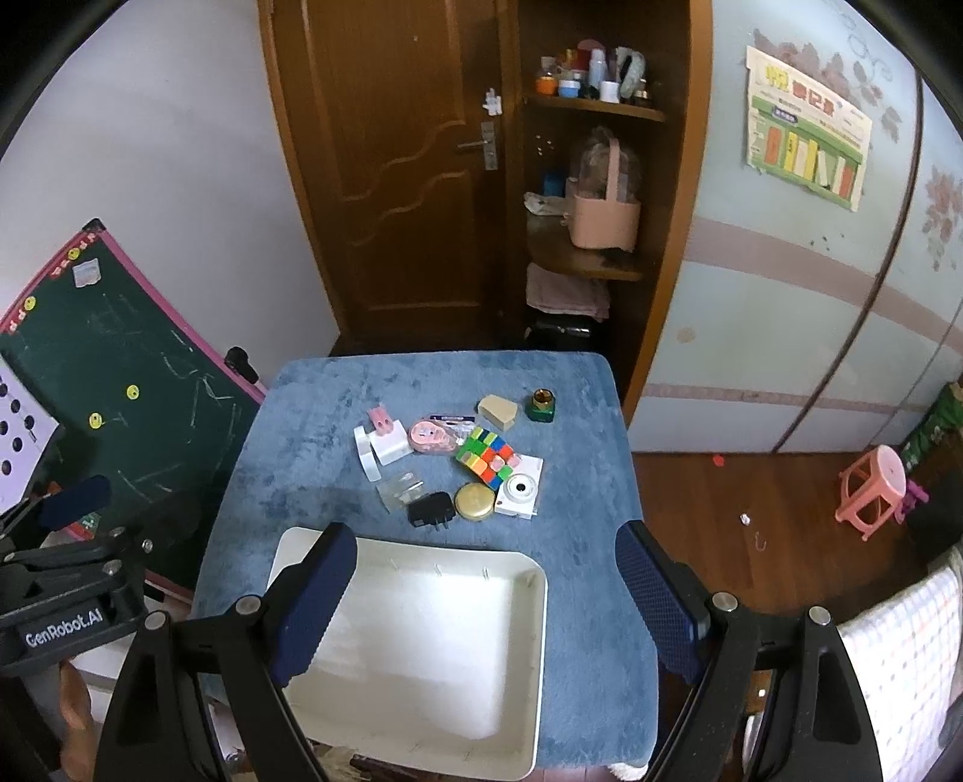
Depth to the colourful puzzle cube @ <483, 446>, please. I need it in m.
0.470 m
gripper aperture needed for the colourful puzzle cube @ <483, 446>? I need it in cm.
7.4 cm
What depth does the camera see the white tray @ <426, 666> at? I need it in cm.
36.5 cm
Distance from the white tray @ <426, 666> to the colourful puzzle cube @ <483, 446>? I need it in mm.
283 mm
